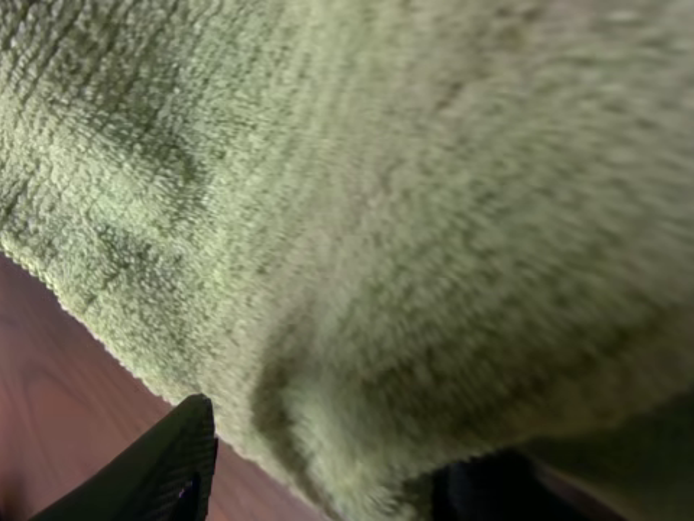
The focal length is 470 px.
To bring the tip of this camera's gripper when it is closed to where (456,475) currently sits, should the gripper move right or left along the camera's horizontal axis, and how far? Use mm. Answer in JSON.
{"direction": "right", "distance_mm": 24}

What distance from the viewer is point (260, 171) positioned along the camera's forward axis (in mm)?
109

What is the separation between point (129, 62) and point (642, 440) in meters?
0.118

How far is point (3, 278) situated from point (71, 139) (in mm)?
258

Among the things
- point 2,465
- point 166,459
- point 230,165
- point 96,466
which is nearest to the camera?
point 166,459

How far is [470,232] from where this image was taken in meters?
0.075

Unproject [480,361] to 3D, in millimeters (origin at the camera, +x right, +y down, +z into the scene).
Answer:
(21, 16, 75)

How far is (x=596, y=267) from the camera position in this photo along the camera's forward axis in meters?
0.065

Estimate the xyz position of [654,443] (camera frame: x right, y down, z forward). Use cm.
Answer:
(4.3, 2.6, 6.9)

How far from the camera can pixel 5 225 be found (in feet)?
0.395

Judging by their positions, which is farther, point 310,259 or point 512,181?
point 310,259

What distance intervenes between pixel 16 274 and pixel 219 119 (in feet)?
0.820

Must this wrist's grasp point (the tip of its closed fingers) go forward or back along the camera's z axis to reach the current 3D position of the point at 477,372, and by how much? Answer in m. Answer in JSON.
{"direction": "back", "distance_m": 0.019}

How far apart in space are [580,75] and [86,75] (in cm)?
9.8

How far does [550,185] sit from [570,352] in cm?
2.4

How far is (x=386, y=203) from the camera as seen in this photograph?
0.086 metres

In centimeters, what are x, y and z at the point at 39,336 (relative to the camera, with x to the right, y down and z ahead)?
(-17.9, 4.4, 25.9)

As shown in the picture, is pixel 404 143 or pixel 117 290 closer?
pixel 404 143

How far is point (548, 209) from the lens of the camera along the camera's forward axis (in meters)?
0.068

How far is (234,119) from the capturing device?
0.352 ft

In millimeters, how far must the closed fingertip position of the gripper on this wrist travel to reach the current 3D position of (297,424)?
10

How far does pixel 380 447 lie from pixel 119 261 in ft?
0.286

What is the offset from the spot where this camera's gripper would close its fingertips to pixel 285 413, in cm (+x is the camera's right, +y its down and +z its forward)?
(-0.7, 0.0, 1.1)

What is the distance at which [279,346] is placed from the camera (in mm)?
108

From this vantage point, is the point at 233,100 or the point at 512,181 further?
the point at 233,100

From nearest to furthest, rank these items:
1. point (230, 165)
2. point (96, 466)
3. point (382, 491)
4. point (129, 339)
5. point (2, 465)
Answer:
point (382, 491), point (230, 165), point (129, 339), point (96, 466), point (2, 465)

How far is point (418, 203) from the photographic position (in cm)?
8.1
